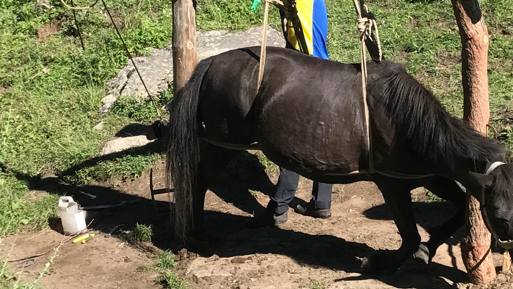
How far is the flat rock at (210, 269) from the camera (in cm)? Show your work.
Endpoints: (187, 270), (234, 271)
Actual size: about 37.2 cm
Size in pixels = sqrt((234 - 187)^2 + (271 - 270)^2) = 47 px
Focal length: about 760 px
Depth = focal length * actual size / size in pixels = 760 * 37.2 / 47 = 601.5 cm
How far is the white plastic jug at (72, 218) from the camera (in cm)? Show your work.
Endpoints: (69, 196), (75, 234)
Actual size: about 35.0 cm
Size in pixels = sqrt((75 - 69)^2 + (234 - 196)^2) = 38 px
Depth = focal length * actual size / size in pixels = 760 * 35.0 / 38 = 700.0 cm
